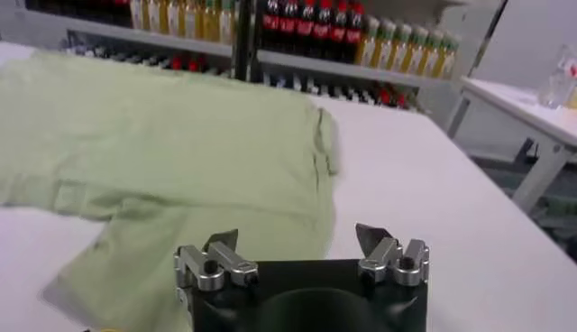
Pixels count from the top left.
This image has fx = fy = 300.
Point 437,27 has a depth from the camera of 1.25m.
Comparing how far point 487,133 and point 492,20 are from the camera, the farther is point 487,133.
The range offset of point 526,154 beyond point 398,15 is 1.05m.
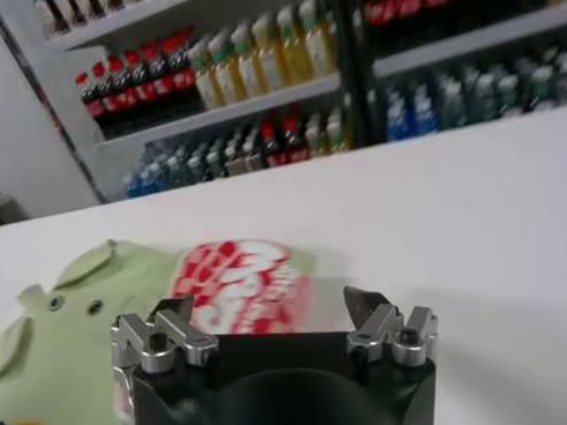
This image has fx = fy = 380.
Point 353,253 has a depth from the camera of 0.39m.
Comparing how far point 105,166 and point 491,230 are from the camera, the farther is point 105,166.
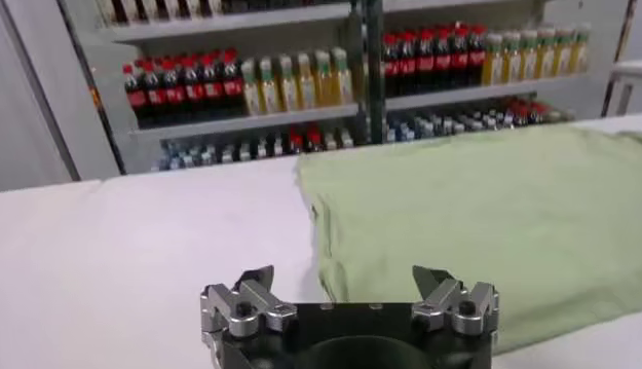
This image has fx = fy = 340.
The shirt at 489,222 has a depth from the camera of 0.36m.
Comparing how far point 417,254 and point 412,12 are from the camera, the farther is point 412,12.
